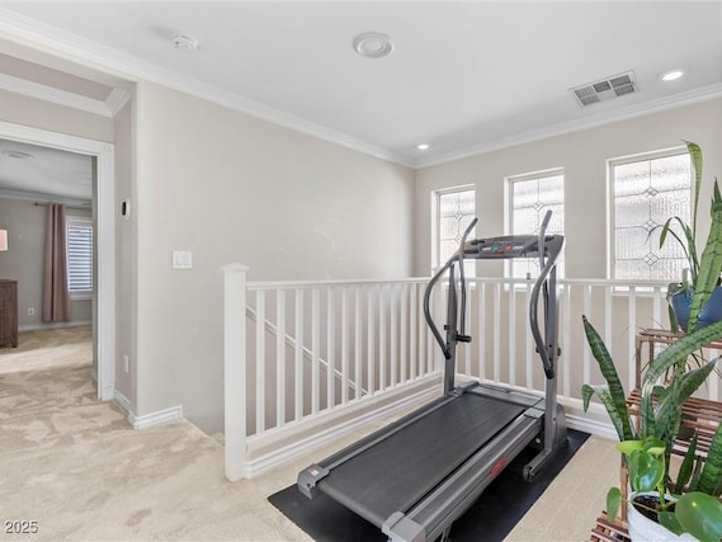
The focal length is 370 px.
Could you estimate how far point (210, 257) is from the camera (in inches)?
117

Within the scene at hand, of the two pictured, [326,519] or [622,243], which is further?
[622,243]

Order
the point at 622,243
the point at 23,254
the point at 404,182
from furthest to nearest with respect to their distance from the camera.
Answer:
the point at 23,254, the point at 404,182, the point at 622,243

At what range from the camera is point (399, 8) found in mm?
2022

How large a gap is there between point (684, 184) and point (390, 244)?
283 cm

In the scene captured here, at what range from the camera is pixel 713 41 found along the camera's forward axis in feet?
7.31

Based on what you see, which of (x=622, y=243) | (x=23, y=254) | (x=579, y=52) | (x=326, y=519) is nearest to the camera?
(x=326, y=519)

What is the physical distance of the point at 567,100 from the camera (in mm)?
3056

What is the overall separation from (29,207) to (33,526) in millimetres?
7128

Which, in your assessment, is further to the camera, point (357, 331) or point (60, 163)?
point (60, 163)

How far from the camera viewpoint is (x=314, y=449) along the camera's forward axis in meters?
2.33

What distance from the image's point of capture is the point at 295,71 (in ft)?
8.81

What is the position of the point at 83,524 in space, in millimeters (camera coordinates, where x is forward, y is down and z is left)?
(1659, 1106, 1209)

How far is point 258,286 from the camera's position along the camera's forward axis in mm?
2106

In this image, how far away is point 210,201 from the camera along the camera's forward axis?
298cm

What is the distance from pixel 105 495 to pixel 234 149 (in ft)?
8.12

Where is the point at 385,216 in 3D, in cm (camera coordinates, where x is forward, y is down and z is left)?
(451, -66, -30)

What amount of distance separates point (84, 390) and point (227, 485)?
2.32 metres

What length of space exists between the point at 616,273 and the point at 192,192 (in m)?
3.71

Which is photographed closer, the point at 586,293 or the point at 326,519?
the point at 326,519

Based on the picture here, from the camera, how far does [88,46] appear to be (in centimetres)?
238

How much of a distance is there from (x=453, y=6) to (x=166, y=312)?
2.69m

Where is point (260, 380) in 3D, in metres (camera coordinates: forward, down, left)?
(2.16, 0.63, 0.58)
